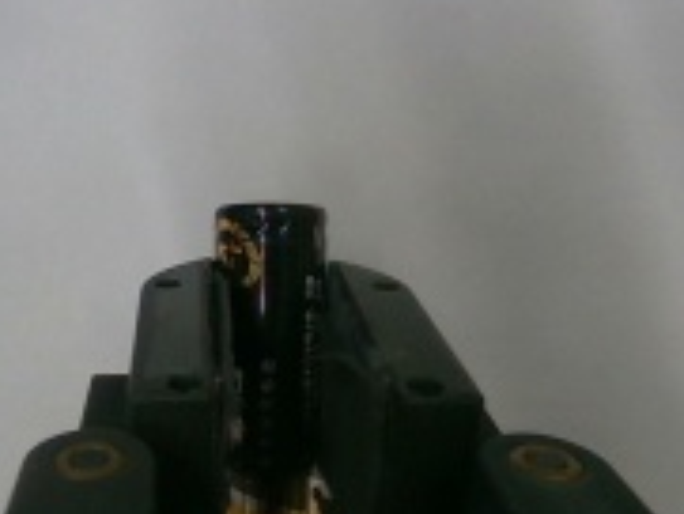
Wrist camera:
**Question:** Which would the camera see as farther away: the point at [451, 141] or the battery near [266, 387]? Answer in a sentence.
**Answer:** The point at [451, 141] sits farther back.

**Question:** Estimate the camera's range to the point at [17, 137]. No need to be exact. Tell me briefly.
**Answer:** Maybe 6 inches.

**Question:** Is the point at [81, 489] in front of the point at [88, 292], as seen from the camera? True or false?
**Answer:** true

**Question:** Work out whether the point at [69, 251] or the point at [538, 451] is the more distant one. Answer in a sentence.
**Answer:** The more distant is the point at [69, 251].

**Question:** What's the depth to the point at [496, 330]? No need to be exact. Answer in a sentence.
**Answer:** Its depth is about 6 inches.

